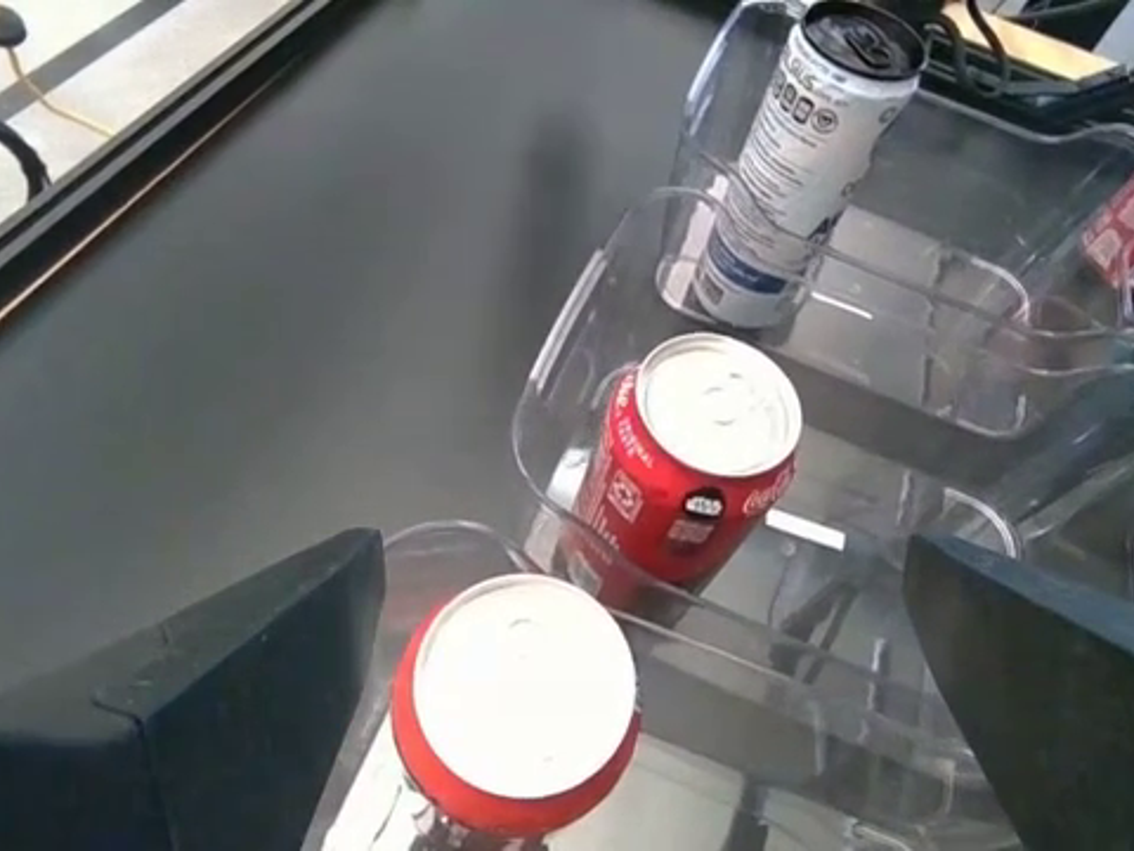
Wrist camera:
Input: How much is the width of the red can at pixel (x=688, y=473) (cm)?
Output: 8.0 cm
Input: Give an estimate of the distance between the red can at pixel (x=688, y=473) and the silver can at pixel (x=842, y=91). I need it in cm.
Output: 18.4 cm
